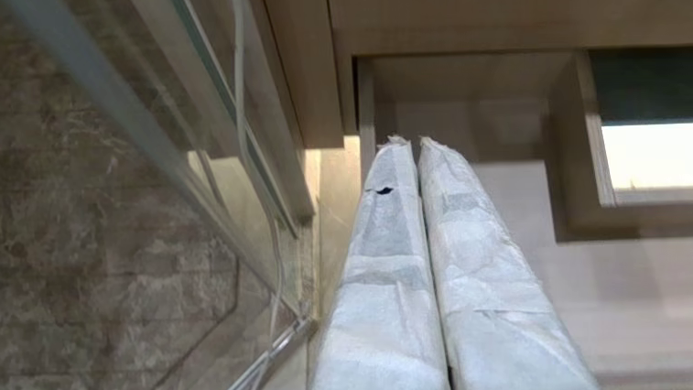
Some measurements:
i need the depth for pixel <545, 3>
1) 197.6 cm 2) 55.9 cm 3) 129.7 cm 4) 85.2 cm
2) 55.9 cm
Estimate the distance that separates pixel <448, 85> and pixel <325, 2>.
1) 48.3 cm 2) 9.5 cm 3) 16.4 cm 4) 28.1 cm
4) 28.1 cm
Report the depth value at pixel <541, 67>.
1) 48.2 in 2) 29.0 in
2) 29.0 in
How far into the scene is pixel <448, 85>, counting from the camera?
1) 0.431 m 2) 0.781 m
2) 0.781 m
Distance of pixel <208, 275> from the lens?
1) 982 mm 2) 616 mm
1) 982 mm
